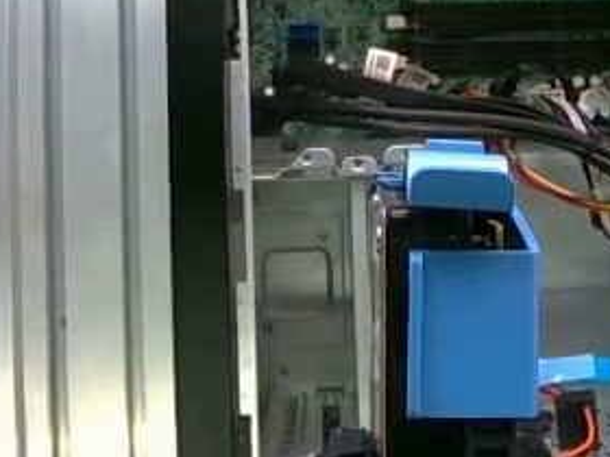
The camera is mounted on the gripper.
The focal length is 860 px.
Prompt: Find the distance between the disk at (471, 297) and the camera.
(A) 69 mm
(B) 133 mm
(C) 256 mm
(D) 493 mm
Response: B

Prompt: Find the distance between the spot at pixel (16, 294) and the camera.
(A) 731 mm
(B) 472 mm
(C) 1132 mm
Response: B

Prompt: Find the distance between the cage at (310, 334) and the camera.
(A) 281 mm
(B) 464 mm
(C) 170 mm
Response: B

Prompt: Find the distance between the spot at pixel (506, 120) and the camera.
(A) 43 mm
(B) 89 mm
(C) 377 mm
(D) 183 mm
Response: C

Prompt: Find the distance between the spot at pixel (147, 397) and the camera.
(A) 471 mm
(B) 275 mm
(C) 1384 mm
(D) 807 mm
Response: A

Prompt: Find the distance between the spot at pixel (103, 264) and the camera.
(A) 468 mm
(B) 298 mm
Response: A

